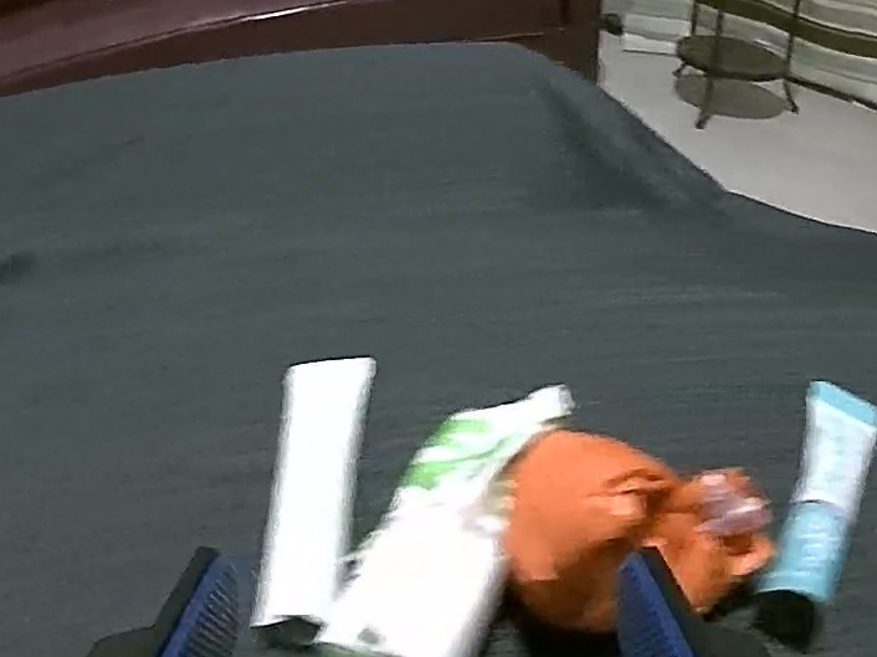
How wide must the gripper open to fit around the white strip in m? No need to be exact. Leave out the unit.
Answer:
0.02
Taking depth into account, what's the distance between the crumpled orange bag at pixel (583, 534) and the white strip at pixel (313, 498) in m? No need to be exact. Leave out the unit.
Answer:
0.07
